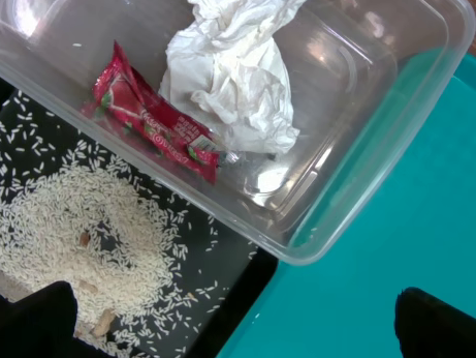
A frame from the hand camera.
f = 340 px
The lateral and vertical move bringing the gripper in line with the red sauce packet at column 125, row 94 is 8.4 centimetres to the left and 2.0 centimetres up.
Along where the gripper points, the separation between its tips and the red sauce packet at column 125, row 94 is 18.3 centimetres.
